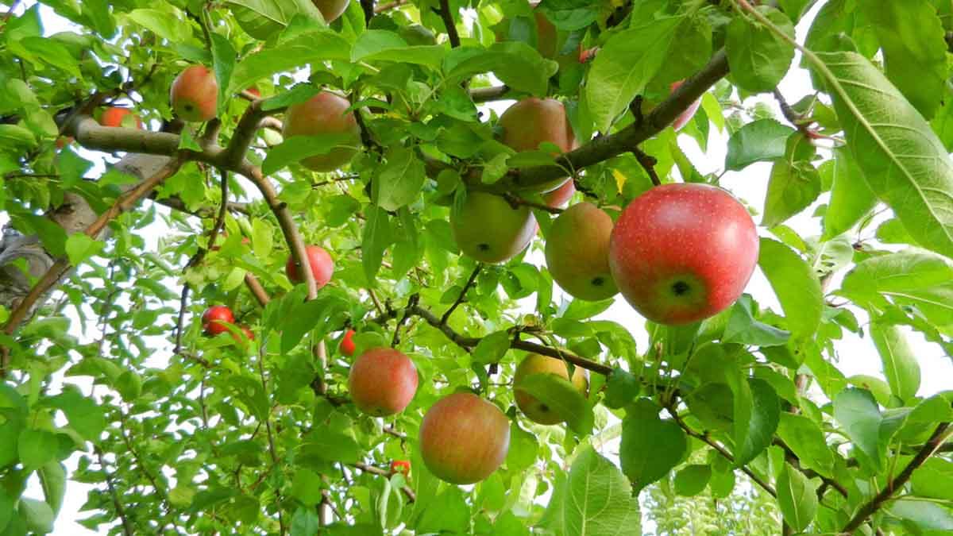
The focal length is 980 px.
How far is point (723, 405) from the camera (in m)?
0.595
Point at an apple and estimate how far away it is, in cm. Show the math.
Pixel: (683, 252)
Edge pixels: (615, 279), (754, 223)
Apparent span = √((754 - 615)² + (279 - 223)²) = 150 px
Real span ≈ 7.8 cm
Depth = focal length · real span / apparent span = 980 · 7.8 / 150 = 51.0 cm
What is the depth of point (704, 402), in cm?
60.2
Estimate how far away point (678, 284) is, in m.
0.519
